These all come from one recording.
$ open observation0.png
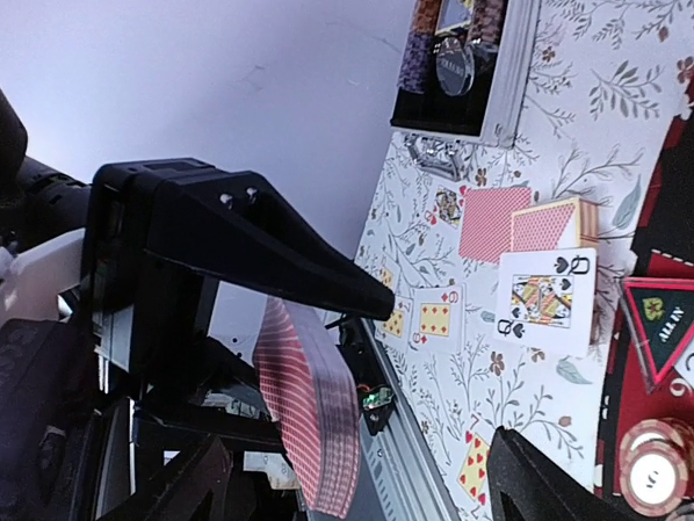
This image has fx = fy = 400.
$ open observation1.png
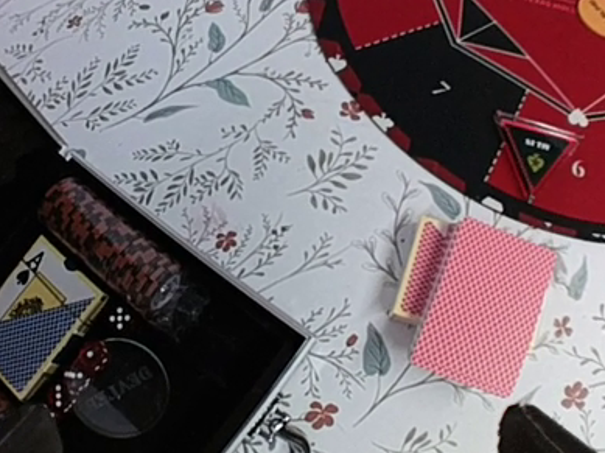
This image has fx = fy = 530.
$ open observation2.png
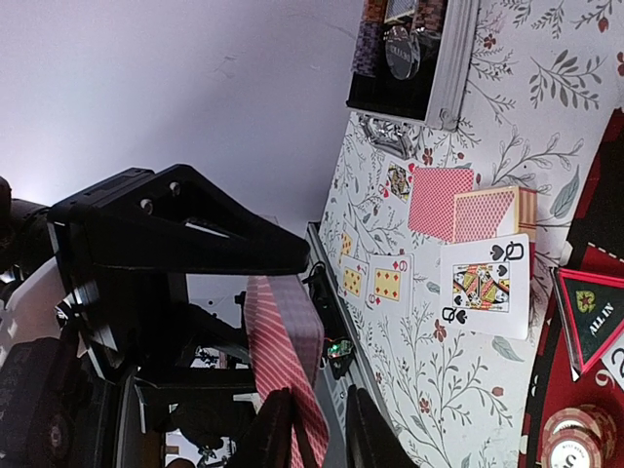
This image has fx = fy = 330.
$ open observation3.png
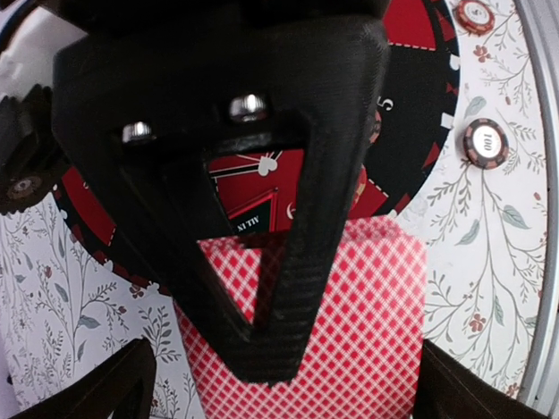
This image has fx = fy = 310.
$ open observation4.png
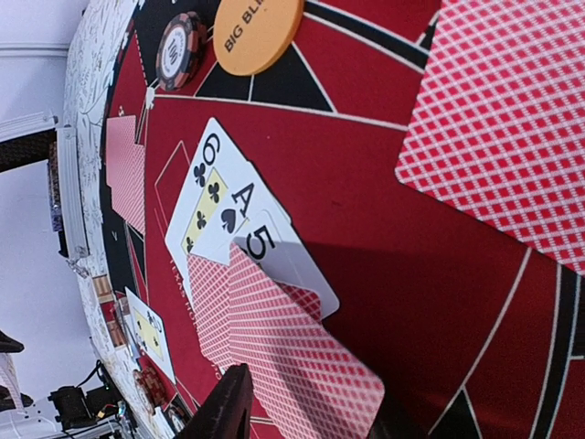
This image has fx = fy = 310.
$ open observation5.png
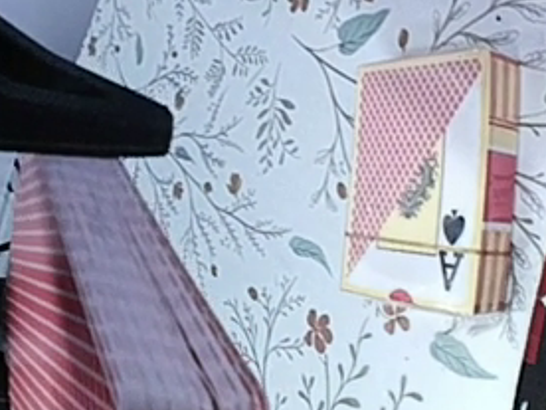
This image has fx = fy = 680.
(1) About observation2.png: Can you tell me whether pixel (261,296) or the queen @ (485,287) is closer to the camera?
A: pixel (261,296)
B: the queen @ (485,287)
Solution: A: pixel (261,296)
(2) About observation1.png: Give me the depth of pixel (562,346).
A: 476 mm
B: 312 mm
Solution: B: 312 mm
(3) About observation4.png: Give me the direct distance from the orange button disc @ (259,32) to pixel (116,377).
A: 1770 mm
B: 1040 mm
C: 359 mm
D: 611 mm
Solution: D: 611 mm
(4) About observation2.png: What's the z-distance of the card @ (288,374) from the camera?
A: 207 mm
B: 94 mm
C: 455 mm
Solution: B: 94 mm
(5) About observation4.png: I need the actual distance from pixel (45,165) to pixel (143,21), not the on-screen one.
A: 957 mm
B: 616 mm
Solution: B: 616 mm
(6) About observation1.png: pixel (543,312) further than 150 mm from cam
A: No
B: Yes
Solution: B: Yes
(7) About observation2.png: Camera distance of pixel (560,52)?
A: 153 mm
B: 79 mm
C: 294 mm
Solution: A: 153 mm
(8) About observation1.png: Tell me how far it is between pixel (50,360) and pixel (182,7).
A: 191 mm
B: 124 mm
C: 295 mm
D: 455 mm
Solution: C: 295 mm
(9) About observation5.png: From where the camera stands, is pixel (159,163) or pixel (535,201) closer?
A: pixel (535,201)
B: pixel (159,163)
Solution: A: pixel (535,201)
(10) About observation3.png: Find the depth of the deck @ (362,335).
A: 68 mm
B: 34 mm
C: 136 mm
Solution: A: 68 mm
